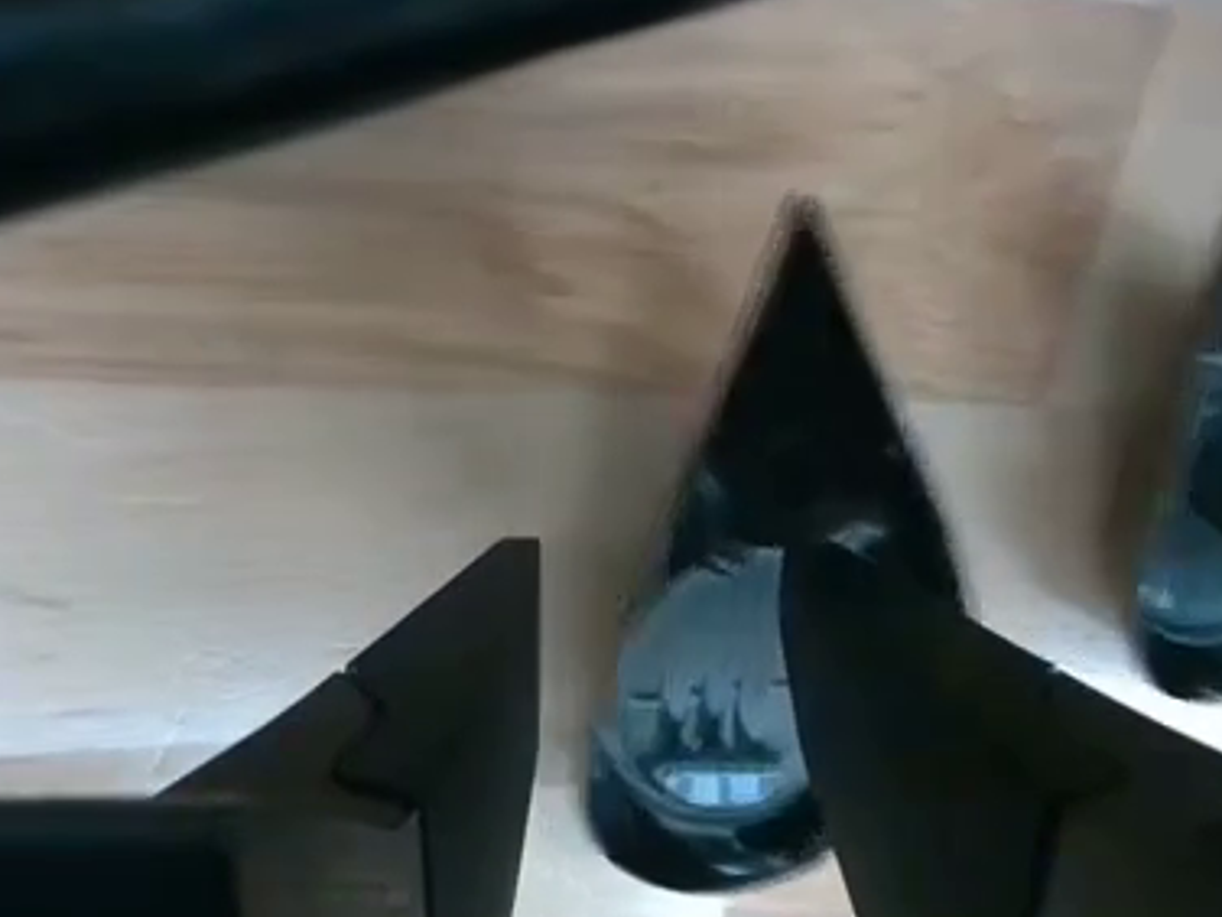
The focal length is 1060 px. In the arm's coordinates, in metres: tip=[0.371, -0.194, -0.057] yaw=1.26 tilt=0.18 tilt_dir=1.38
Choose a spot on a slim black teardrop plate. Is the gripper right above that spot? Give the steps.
Slim black teardrop plate: at (801, 486)
Where the gripper would land: (667, 588)
Gap right in the picture ≈ 0.013 m
Gap up in the picture ≈ 0.011 m
Picture right, in the arm's axes = (cos(yaw), sin(yaw)) = (cos(1.26), sin(1.26)) = (0.306, 0.952)
Picture up, in the arm's axes = (-sin(yaw), cos(yaw)) = (-0.952, 0.306)
Move = gap right × picture right + gap up × picture up = 0.013 × (0.306, 0.952) + 0.011 × (-0.952, 0.306) = (-0.006, 0.016) m
Goal = tip + move = (0.371, -0.194) + (-0.006, 0.016) = (0.365, -0.178) m
Distance to move = √((-0.006)² + 0.016²) = 0.017 m
Lined up (within 0.02 m)? 0.017 < 0.02, so yes
